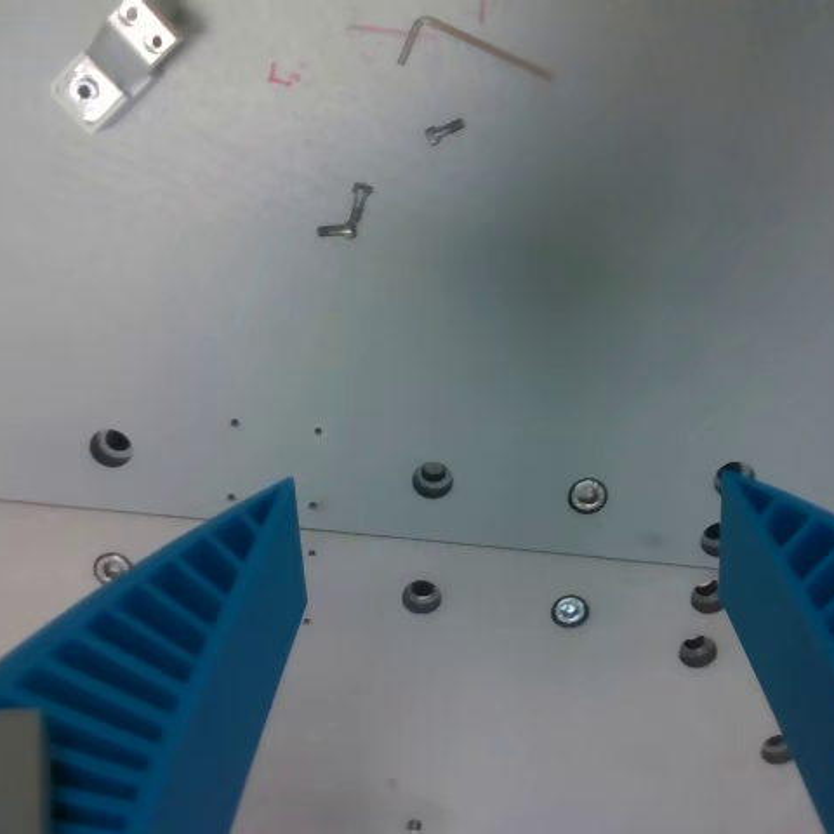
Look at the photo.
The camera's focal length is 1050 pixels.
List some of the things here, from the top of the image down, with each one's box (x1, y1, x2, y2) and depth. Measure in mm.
- metal bracket: [52, 0, 181, 134]; 372 mm
- black rubber grommet: [89, 429, 134, 467]; 458 mm
- black rubber grommet: [412, 462, 453, 499]; 464 mm
- small metal screw: [568, 478, 608, 514]; 468 mm
- black rubber grommet: [700, 523, 721, 558]; 481 mm
- small metal screw: [94, 553, 132, 584]; 477 mm
- black rubber grommet: [401, 580, 443, 615]; 486 mm
- black rubber grommet: [690, 580, 723, 613]; 488 mm
- small metal screw: [551, 596, 591, 627]; 490 mm
- black rubber grommet: [679, 636, 718, 669]; 499 mm
- black rubber grommet: [761, 735, 792, 764]; 521 mm

